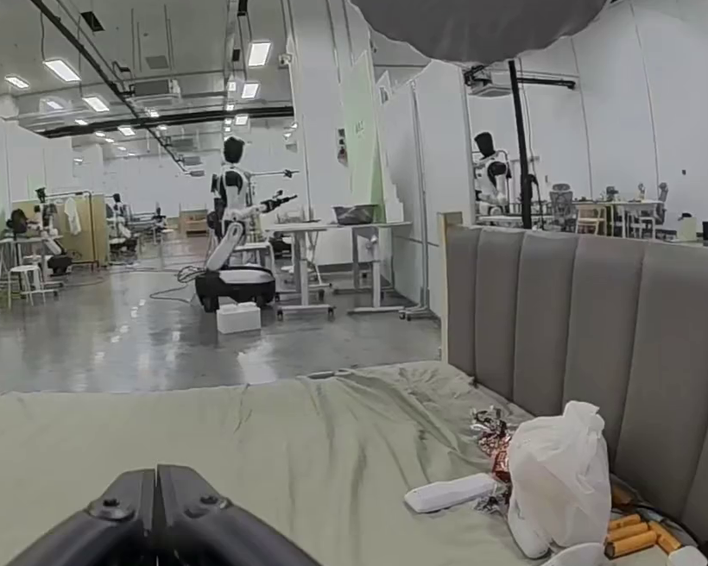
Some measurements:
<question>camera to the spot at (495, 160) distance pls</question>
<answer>5.12 meters.</answer>
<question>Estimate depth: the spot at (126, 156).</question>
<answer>7.28 meters.</answer>
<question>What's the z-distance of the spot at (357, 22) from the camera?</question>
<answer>6.18 meters.</answer>
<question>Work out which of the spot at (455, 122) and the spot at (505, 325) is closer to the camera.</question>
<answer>The spot at (505, 325).</answer>
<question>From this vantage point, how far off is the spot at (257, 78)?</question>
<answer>7.85 meters.</answer>
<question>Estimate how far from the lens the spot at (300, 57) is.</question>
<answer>6.16 meters.</answer>
